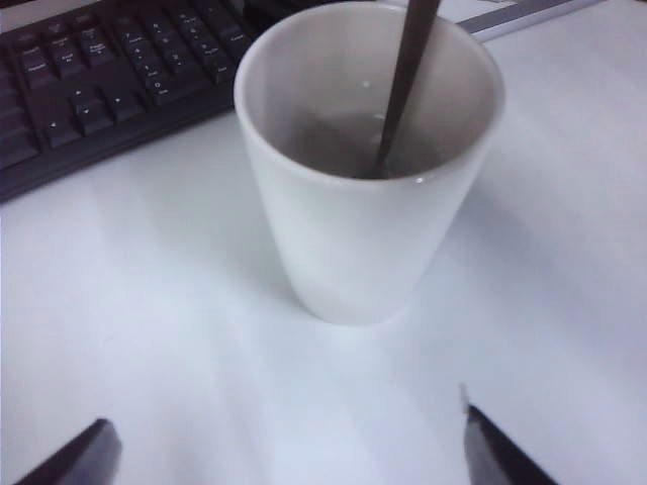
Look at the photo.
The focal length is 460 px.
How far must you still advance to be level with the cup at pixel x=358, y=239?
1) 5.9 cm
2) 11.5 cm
1)

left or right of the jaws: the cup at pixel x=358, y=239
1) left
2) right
2)

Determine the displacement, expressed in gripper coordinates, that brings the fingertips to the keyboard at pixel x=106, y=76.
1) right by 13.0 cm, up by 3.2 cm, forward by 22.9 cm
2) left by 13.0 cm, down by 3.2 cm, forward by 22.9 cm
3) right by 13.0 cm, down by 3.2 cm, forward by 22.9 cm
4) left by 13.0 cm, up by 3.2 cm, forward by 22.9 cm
4)

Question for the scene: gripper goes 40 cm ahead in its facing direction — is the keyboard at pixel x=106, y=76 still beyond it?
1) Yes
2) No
2)

